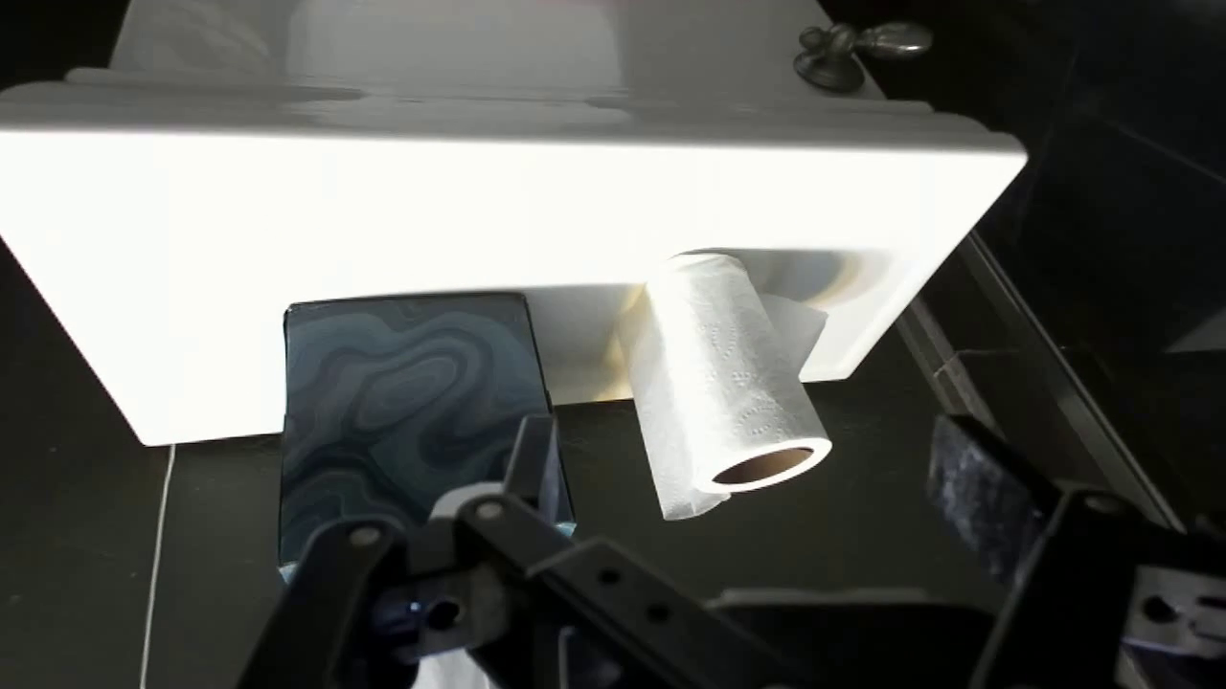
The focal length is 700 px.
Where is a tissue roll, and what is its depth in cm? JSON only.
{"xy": [731, 367], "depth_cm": 32.5}
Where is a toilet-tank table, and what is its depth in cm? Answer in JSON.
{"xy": [382, 216], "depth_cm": 30.0}
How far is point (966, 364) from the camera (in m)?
0.534
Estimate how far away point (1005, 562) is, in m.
0.132
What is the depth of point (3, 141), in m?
0.237
